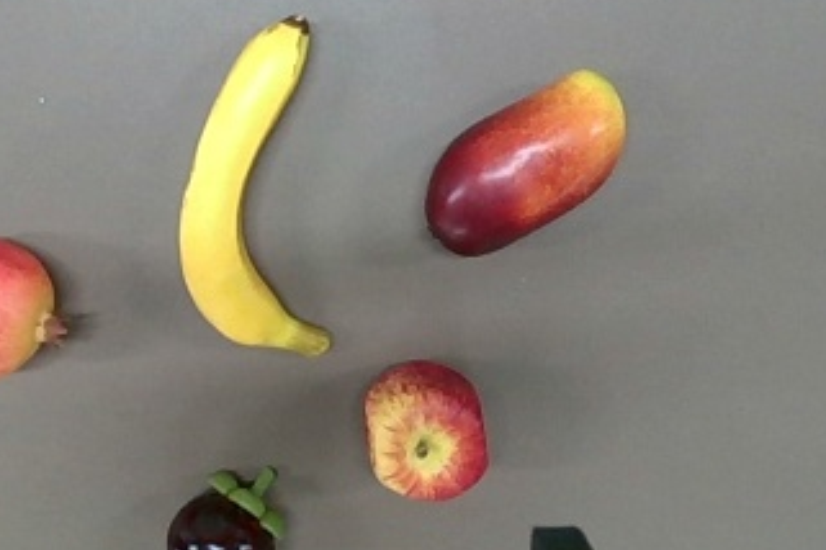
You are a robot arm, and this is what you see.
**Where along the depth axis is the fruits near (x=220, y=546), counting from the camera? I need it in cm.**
About 54.7 centimetres

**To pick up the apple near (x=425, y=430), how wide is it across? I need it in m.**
About 0.064 metres

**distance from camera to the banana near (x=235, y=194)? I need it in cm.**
About 54.4 centimetres

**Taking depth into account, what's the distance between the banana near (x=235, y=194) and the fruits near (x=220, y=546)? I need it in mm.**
About 194 millimetres

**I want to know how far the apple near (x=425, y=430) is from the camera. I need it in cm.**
About 52.0 centimetres

